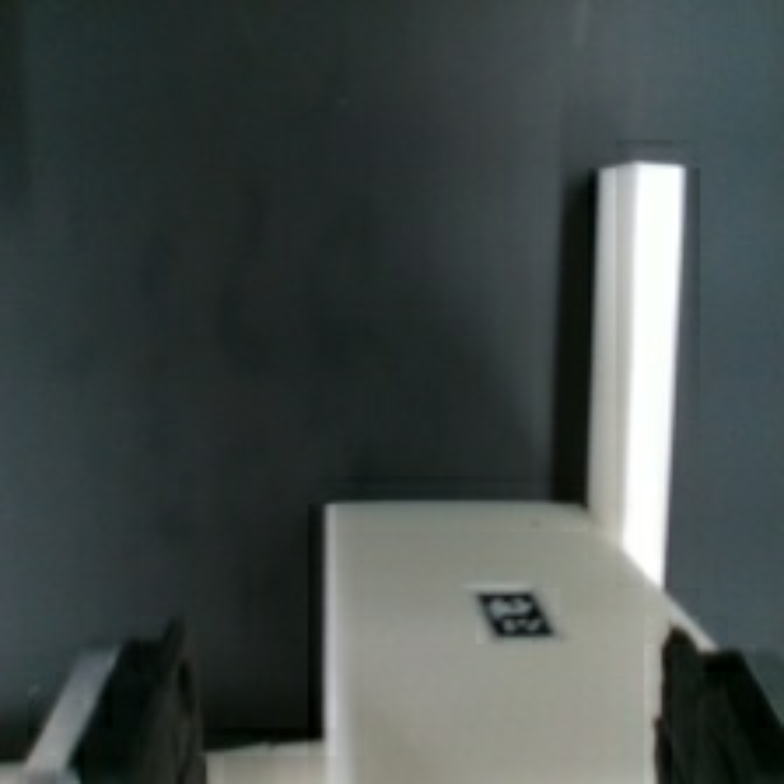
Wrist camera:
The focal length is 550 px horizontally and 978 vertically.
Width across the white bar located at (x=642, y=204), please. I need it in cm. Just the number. 3.4
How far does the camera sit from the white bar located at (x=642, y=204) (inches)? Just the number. 8.9
